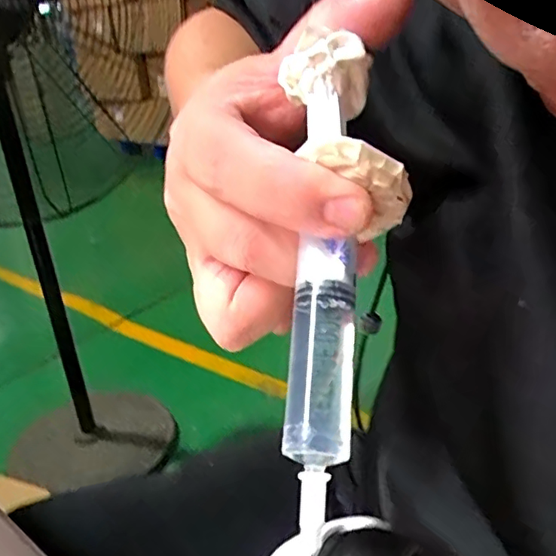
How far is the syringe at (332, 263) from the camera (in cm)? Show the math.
Edges: (310, 25), (319, 530)
Actual size ~ 13.4 cm
Apparent size = sqrt((319 - 310)**2 + (530 - 25)**2) = 505 px
Focal length ~ 570 px
Distance = focal length * actual size / apparent size = 570 * 13.4 / 505 = 15.1 cm
